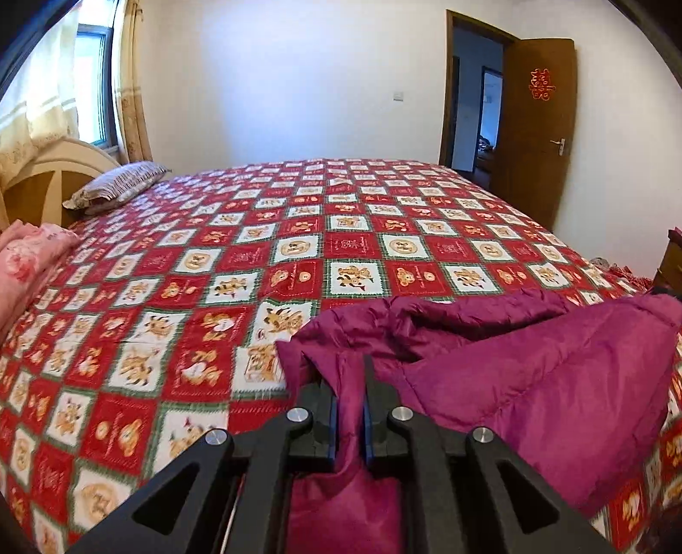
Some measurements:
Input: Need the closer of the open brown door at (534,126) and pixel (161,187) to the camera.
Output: pixel (161,187)
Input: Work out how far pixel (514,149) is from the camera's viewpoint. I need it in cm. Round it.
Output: 201
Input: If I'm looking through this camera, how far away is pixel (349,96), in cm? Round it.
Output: 180
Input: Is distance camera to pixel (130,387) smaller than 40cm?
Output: yep
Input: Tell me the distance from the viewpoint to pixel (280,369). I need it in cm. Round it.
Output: 26
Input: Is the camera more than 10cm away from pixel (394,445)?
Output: nope
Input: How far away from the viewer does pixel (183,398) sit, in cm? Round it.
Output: 22
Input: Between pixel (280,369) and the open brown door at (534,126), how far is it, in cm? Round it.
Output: 271
